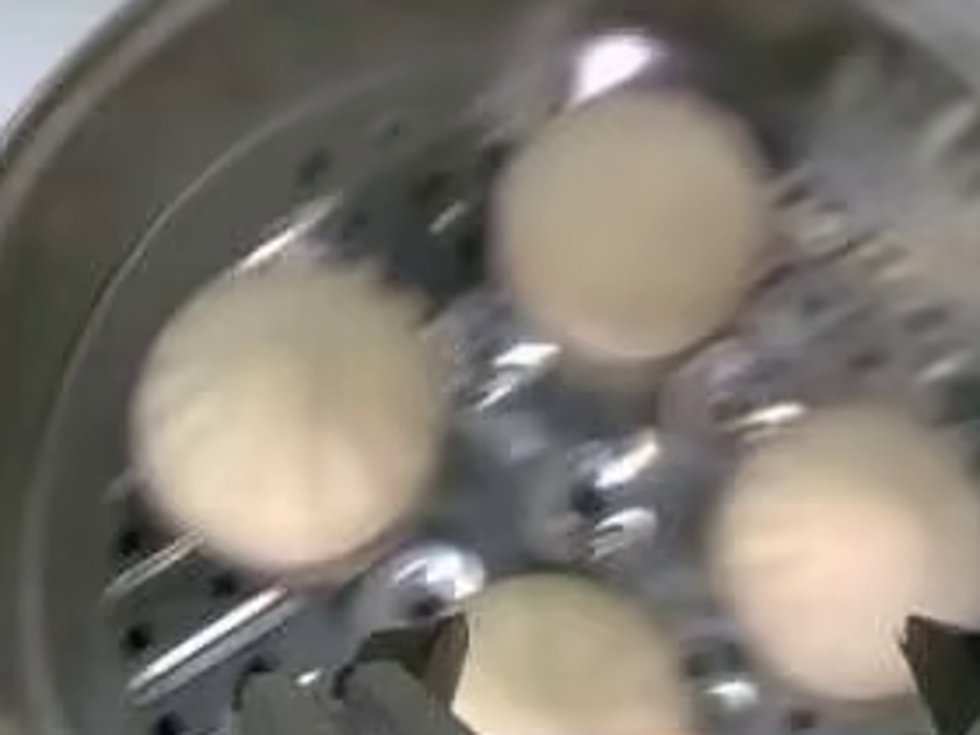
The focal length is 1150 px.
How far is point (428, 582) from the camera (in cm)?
30.0
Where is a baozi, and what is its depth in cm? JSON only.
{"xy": [862, 540], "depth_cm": 27.3}
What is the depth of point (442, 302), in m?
0.316
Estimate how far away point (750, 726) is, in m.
0.299
